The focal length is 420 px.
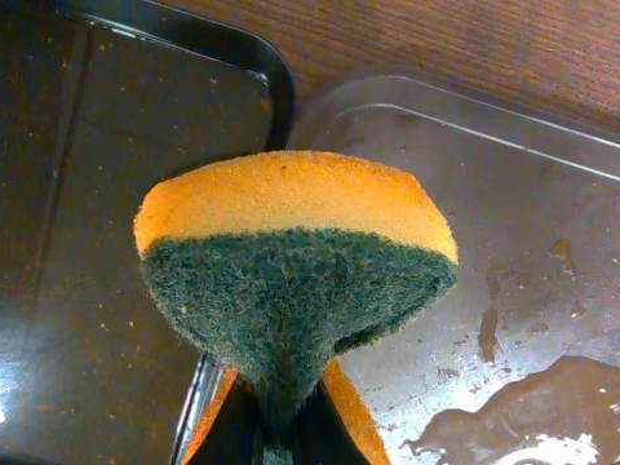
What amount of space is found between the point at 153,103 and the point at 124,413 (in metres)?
0.16

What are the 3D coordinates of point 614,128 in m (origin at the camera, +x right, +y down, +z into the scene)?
(0.145, -0.050, 0.208)

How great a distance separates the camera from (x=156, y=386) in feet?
0.70

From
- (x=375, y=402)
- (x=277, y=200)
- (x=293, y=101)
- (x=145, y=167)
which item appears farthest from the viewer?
(x=375, y=402)

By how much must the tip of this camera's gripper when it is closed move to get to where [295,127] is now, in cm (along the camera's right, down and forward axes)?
(0.0, -8.3, 9.9)

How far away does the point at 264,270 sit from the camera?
0.06 meters

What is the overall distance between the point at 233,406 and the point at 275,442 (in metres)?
0.01

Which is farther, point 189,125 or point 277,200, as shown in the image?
point 189,125

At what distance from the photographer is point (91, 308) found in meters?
0.21

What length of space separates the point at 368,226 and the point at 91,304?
18.9cm

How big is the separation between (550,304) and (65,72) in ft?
0.86

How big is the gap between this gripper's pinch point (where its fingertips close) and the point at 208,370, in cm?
13.4

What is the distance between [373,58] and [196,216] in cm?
16.0

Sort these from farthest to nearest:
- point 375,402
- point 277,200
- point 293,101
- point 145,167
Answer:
point 375,402 > point 145,167 > point 293,101 > point 277,200

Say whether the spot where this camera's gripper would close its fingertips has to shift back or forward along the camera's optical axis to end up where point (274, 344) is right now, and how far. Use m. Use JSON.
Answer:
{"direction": "back", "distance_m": 0.026}

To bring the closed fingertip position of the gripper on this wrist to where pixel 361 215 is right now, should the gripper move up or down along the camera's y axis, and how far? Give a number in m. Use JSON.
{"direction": "up", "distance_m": 0.037}

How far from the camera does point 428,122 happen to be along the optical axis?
20.1 centimetres

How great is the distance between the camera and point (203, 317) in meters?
0.07

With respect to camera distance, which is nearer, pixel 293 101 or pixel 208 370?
pixel 293 101

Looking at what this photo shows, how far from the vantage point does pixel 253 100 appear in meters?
0.19

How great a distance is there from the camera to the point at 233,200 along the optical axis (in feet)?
0.21

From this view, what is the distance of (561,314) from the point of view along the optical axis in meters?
0.22

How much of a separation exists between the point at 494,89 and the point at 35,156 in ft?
0.72

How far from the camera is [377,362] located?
221 mm

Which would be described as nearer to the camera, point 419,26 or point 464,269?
point 419,26

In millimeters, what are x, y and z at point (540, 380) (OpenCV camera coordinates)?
(122, 78, 228)

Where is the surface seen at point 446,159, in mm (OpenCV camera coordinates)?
(65, -35, 205)
